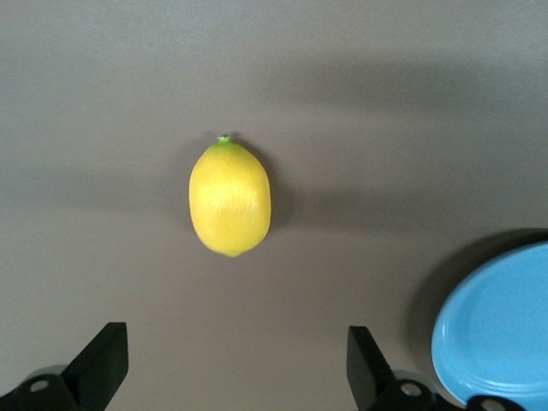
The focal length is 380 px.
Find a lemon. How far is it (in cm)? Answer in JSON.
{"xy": [230, 198], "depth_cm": 26.0}
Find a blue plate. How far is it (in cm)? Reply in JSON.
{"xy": [500, 336], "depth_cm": 35.1}
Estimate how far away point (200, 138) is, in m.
0.30
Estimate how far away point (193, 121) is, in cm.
29.8
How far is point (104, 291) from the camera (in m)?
0.37
